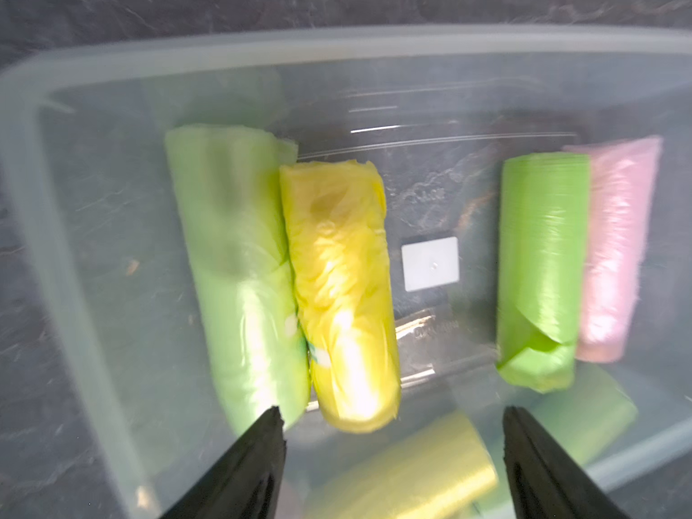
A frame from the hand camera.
The distance between the camera and the pink roll at (617, 243) comes out to 19.3cm.
The estimated depth of the pale green roll at (233, 256) from the camera is 12.8cm.
Width-wise, the white sticker at (429, 264) comes in at 4.0cm.
